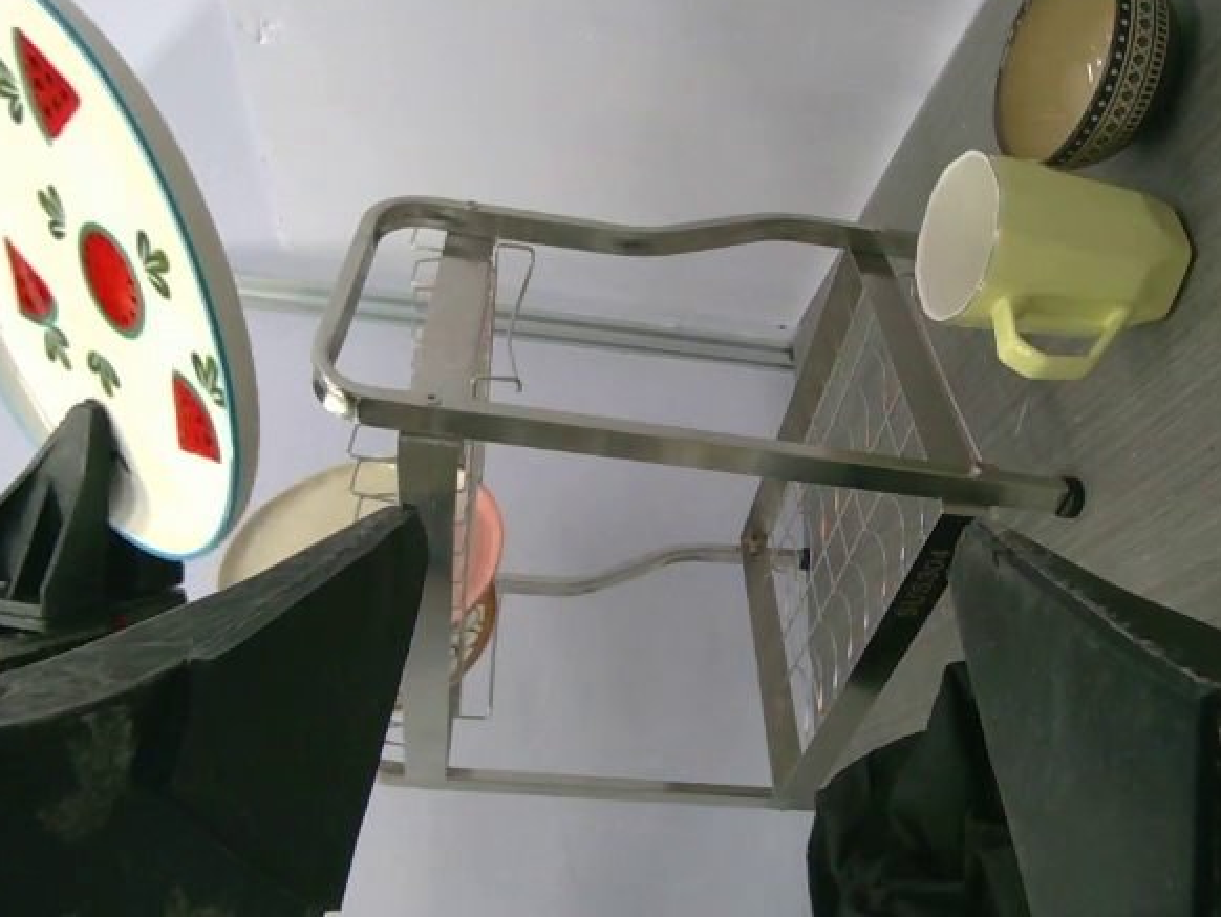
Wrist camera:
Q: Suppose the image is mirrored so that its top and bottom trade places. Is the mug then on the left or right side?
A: right
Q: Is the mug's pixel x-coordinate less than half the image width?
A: no
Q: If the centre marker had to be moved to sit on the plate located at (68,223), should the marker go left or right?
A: left
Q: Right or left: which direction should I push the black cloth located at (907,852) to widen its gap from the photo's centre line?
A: right
